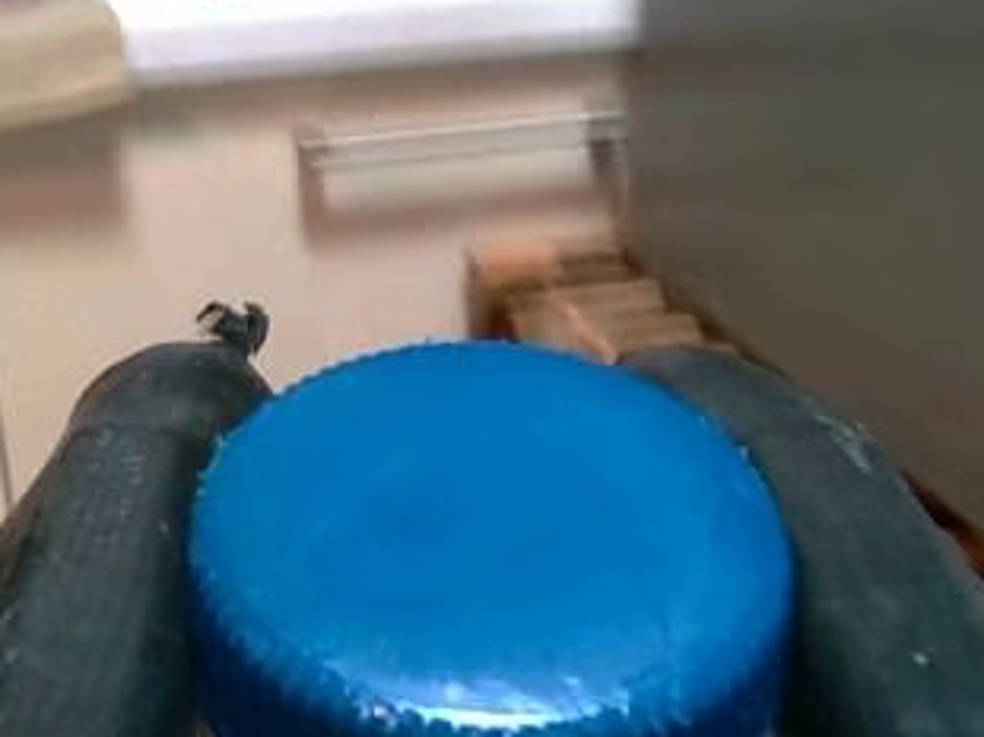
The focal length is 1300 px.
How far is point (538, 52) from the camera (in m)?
0.741
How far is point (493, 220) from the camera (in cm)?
78.6
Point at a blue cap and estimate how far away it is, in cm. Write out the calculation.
Pixel: (490, 567)
Edge pixels: (195, 632), (785, 632)
Apparent size = 785 - 195 = 590 px
Real size: about 2.9 cm
Distance = focal length * real size / apparent size = 1300 * 2.9 / 590 = 6.4 cm
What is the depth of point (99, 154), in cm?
70.4
